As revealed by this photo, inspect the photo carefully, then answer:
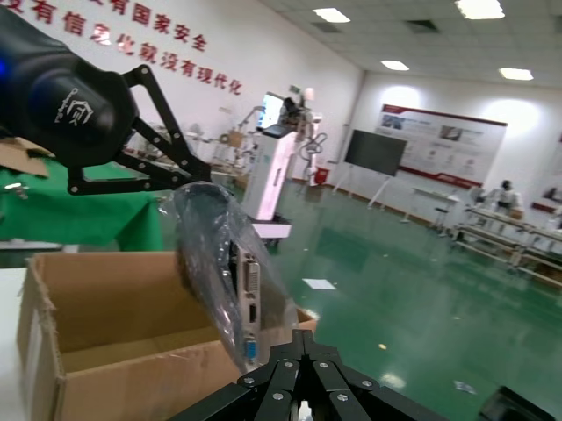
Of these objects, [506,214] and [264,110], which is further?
[264,110]

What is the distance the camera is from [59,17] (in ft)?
15.337

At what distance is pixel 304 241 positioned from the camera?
13.268 feet

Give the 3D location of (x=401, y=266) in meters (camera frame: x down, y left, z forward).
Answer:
(0.650, -1.442, 4.167)

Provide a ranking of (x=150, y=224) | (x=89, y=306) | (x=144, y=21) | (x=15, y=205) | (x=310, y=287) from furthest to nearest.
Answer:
(x=144, y=21) > (x=310, y=287) > (x=150, y=224) > (x=15, y=205) > (x=89, y=306)

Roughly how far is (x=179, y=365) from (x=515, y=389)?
2734 mm

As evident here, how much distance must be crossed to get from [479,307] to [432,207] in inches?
136.08

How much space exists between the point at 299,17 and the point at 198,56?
2022 mm

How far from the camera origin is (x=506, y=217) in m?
5.407

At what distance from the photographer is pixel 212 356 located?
375mm

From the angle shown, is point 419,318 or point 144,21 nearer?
point 419,318

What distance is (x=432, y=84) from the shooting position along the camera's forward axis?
685.7 centimetres

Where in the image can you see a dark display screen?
(377, 152)

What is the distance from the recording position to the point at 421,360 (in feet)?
7.477

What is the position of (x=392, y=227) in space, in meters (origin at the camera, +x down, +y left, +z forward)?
(0.264, -1.945, 6.079)

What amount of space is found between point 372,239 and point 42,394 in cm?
494.8

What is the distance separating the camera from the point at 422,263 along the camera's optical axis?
4.482m

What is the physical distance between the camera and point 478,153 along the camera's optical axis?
20.480 ft
